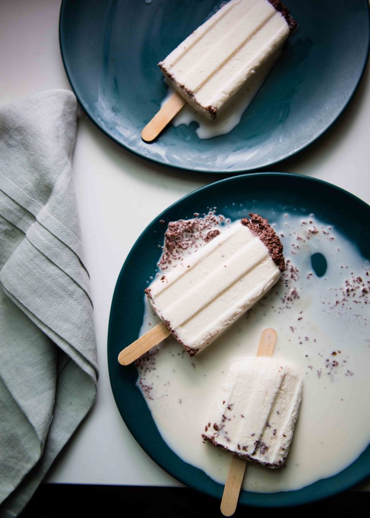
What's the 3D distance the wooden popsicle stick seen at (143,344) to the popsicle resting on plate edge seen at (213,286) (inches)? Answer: 2.2
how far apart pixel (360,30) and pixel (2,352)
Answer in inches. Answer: 12.1
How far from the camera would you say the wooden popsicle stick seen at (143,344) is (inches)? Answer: 16.0
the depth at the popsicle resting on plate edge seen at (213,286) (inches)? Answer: 15.6
